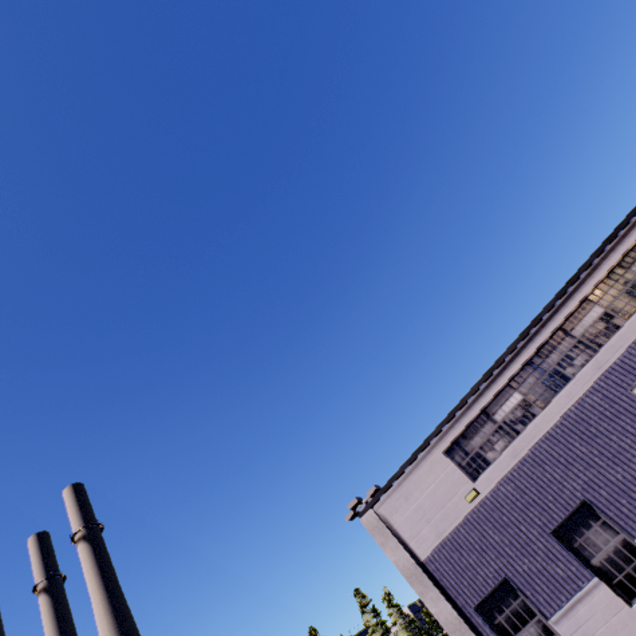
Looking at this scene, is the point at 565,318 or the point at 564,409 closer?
the point at 564,409

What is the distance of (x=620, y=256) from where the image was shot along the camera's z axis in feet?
49.1

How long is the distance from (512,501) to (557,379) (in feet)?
14.4

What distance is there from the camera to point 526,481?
557 inches

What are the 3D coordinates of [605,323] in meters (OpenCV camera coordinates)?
(9.54, 0.26, 14.65)

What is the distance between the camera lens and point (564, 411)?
46.8ft

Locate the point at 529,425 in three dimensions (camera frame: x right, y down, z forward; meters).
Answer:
(7.17, 3.71, 14.66)

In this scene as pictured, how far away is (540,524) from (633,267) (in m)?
8.98

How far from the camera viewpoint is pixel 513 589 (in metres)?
13.5

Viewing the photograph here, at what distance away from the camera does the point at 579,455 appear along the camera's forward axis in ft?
44.8

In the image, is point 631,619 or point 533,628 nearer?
point 631,619

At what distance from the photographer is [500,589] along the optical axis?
1364 centimetres

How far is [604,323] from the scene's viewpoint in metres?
14.7

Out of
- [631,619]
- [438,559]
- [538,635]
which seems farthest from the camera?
[438,559]

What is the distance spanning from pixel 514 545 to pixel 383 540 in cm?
448

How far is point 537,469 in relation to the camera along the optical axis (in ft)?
46.3

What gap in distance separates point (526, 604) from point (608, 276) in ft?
36.2

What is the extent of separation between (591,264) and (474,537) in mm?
10199

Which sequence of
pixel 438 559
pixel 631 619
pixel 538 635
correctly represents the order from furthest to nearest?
1. pixel 438 559
2. pixel 538 635
3. pixel 631 619

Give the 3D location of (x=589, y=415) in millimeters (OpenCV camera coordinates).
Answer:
(8660, 3190, 13879)

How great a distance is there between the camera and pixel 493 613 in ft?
44.3

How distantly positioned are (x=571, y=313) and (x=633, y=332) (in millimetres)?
1862

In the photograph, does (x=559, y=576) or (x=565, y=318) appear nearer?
(x=559, y=576)
